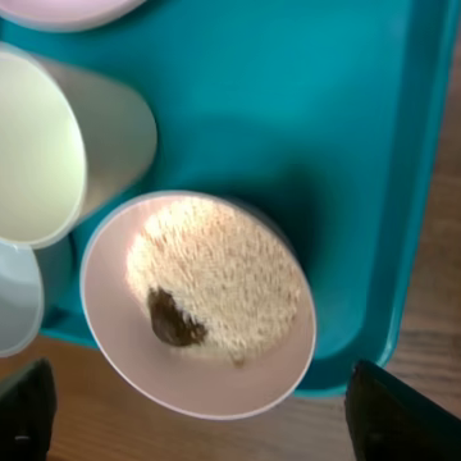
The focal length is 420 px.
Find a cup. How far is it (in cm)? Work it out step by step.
Pixel: (44, 128)
Edges: (4, 241), (61, 65)
Size in the image = sqrt((61 - 4)^2 + (241 - 65)^2) = 185 px
True size ≈ 7.6 cm
Distance from the camera = focal length * true size / size in the image = 420 * 7.6 / 185 = 17.3 cm
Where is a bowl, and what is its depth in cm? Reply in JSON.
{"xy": [209, 389], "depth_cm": 22.6}
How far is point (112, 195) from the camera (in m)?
0.185
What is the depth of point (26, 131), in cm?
16.4
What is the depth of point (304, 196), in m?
0.209
